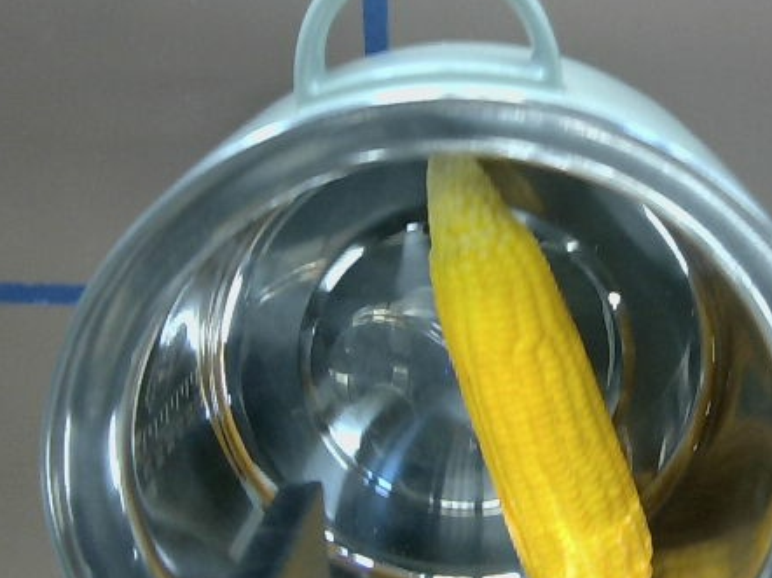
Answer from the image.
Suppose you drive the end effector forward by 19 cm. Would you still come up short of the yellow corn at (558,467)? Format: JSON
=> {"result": false}
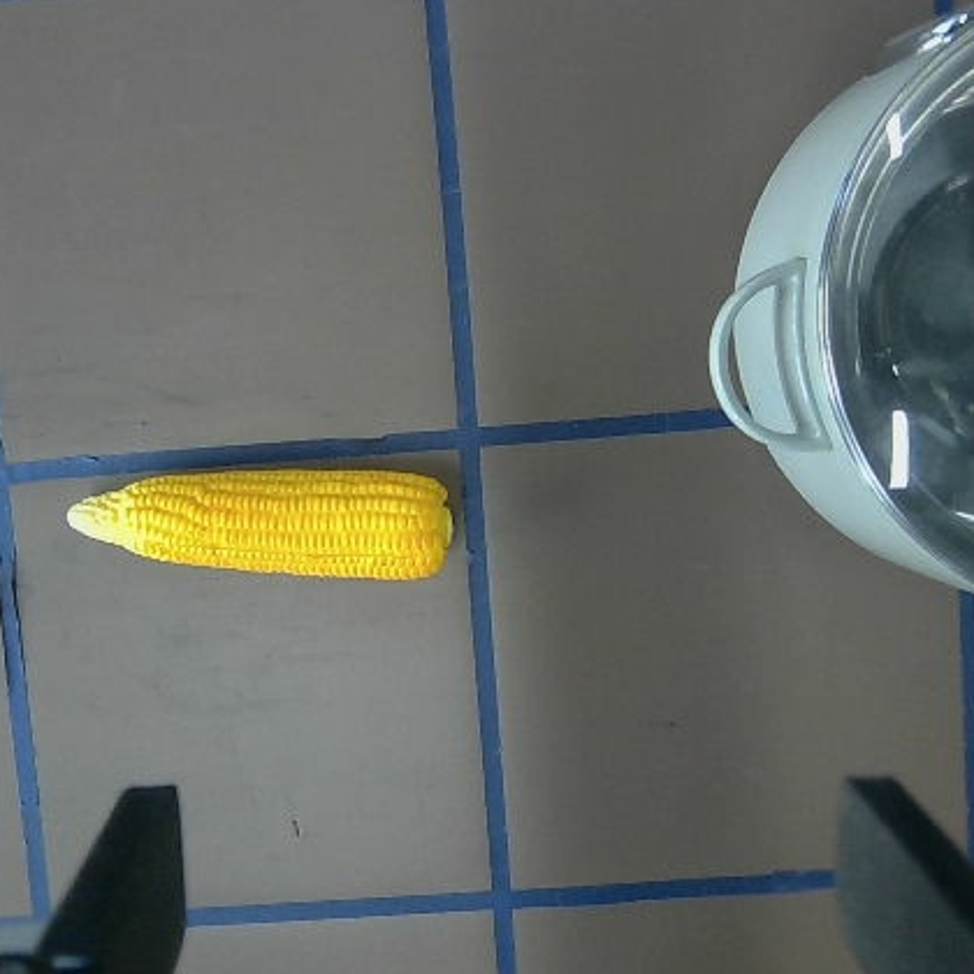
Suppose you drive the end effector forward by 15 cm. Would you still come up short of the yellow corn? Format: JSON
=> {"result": true}
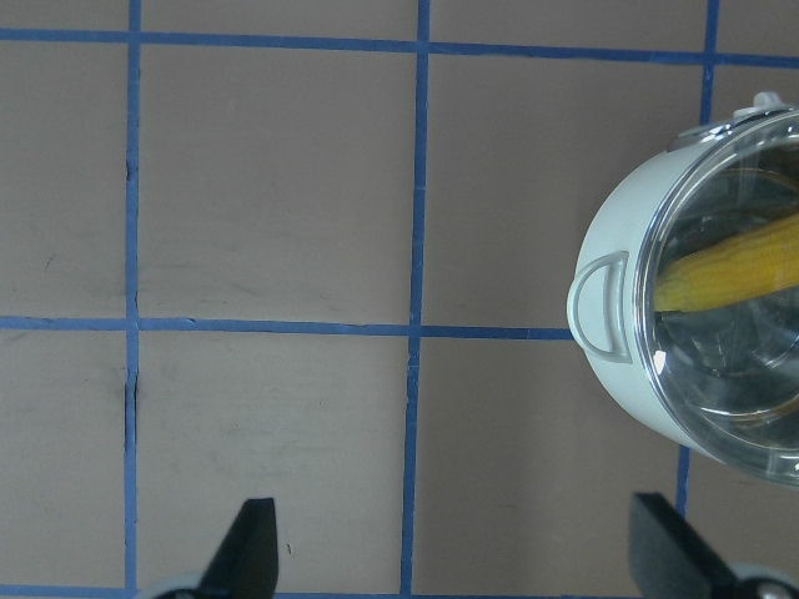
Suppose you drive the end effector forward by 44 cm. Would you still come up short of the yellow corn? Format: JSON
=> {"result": false}
